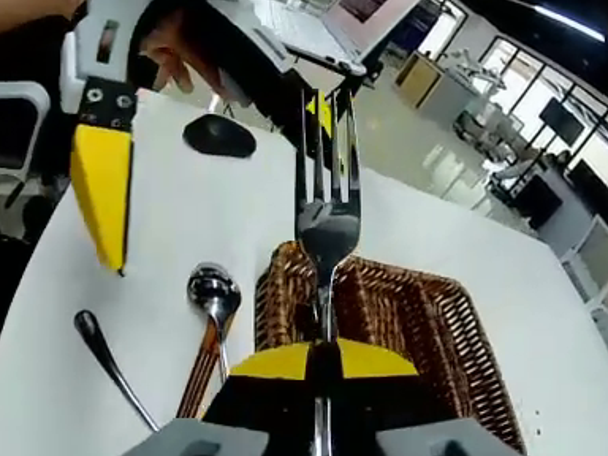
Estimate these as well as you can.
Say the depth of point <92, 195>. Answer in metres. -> 0.097 meters
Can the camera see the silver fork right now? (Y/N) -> Y
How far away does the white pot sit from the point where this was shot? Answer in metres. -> I don't see any white pot in this image.
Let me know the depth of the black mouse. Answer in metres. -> 0.416 meters
